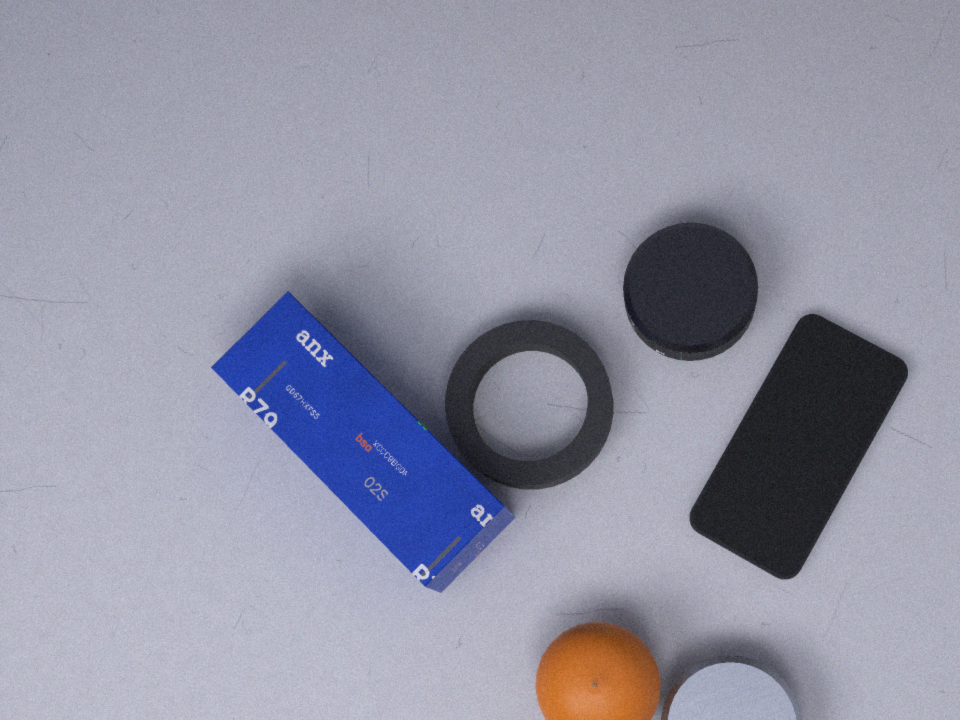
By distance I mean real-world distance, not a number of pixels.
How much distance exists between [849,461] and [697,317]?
13.1cm

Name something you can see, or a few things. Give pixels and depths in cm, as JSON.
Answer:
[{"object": "can", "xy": [690, 291], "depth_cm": 104.4}]

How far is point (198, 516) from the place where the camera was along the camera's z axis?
1091mm

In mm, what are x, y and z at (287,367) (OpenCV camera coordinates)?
(-120, 5, 1031)

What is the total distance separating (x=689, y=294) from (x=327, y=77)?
0.30 m

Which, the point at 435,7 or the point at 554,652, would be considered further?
the point at 435,7

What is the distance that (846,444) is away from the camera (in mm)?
1041

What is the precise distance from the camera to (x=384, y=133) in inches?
44.34

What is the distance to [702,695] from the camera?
3.268 ft

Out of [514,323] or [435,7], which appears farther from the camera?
[435,7]

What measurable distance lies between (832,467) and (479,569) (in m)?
0.23

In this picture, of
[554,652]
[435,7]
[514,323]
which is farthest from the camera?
[435,7]

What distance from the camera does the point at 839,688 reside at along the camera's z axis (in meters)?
1.02

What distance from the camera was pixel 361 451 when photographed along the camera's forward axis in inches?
39.95

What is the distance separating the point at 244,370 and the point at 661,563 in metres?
0.29

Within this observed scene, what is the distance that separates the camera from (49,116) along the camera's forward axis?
3.801 ft

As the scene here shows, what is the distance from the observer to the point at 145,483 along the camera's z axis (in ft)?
3.61

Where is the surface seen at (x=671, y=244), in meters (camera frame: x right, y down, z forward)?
(0.122, -0.073, 1.052)
